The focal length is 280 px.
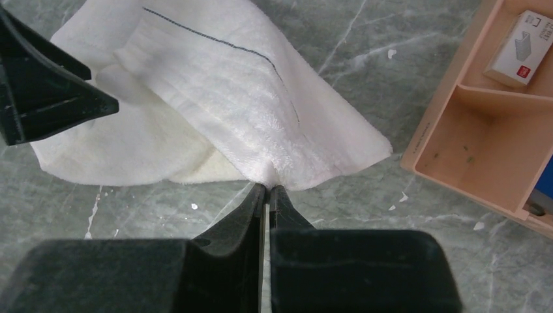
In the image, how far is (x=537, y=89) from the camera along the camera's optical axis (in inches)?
9.15

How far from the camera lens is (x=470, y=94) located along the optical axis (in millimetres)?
244

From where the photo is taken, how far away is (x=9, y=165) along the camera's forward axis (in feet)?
1.150

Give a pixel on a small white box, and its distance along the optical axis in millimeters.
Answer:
[522, 40], 231 millimeters

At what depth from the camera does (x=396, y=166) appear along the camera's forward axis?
29.0 cm

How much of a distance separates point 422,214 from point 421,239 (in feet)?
0.949

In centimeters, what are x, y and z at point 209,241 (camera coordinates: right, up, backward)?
(-1.8, -2.2, -7.2)

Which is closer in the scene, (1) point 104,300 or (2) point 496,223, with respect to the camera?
(1) point 104,300

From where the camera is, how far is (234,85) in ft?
0.750

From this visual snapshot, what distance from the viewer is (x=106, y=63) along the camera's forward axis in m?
0.314

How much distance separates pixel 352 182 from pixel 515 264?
17.9 cm

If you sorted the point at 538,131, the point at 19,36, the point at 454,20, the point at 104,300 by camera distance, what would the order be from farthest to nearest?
the point at 454,20, the point at 538,131, the point at 19,36, the point at 104,300

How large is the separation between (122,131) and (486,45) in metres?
0.367

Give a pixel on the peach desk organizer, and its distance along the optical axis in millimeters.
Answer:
(456, 150), 279 millimeters

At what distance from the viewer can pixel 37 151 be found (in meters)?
0.332

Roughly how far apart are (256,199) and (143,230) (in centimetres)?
27.4

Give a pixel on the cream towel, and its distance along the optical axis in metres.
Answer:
(248, 85), 0.220 metres

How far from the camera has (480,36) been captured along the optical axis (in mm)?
235

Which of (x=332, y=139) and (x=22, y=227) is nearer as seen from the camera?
(x=332, y=139)

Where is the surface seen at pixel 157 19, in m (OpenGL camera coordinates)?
(-0.134, 0.146, -0.303)
